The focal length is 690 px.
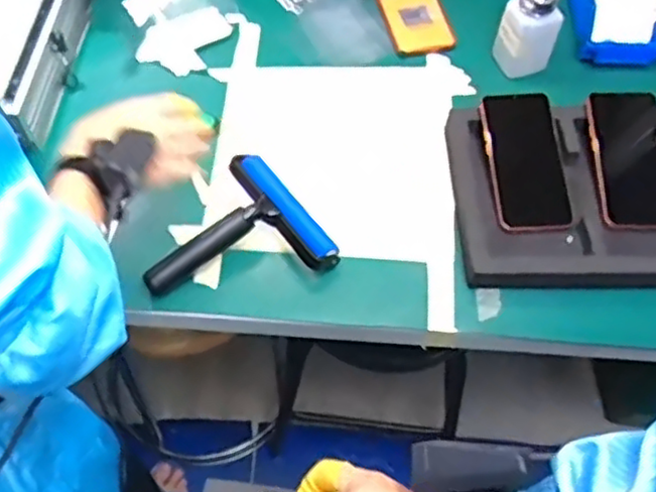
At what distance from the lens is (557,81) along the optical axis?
85.8 centimetres

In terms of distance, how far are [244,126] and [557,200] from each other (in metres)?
0.38

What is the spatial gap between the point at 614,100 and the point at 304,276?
421 millimetres

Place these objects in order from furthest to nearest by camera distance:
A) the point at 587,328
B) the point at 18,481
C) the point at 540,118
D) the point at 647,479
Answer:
1. the point at 540,118
2. the point at 587,328
3. the point at 18,481
4. the point at 647,479

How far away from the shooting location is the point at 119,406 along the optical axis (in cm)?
123.1

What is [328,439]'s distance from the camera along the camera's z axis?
1.24 meters

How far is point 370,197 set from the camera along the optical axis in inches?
35.04

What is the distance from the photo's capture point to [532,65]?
0.85 m

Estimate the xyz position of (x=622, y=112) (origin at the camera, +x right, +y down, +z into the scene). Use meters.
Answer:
(0.344, -0.155, 0.847)

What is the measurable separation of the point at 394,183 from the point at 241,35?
0.27 meters

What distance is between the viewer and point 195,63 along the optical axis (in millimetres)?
862

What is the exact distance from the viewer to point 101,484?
0.64 m

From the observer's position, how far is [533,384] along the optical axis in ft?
4.55

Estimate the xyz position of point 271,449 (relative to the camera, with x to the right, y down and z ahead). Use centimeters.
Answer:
(-10.7, 38.5, 127.3)

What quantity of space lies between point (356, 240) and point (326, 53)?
238 millimetres

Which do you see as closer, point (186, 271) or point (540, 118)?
point (186, 271)

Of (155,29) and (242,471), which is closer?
(155,29)

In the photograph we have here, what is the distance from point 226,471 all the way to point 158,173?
81.4cm

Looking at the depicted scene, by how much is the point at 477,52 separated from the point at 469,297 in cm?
33.9

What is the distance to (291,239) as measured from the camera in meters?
0.70

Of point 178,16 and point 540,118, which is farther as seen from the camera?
point 178,16

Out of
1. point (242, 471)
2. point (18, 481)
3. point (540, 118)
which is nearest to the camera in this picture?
point (18, 481)

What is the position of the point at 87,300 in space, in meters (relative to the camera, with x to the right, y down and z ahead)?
(-0.140, 0.032, 0.388)
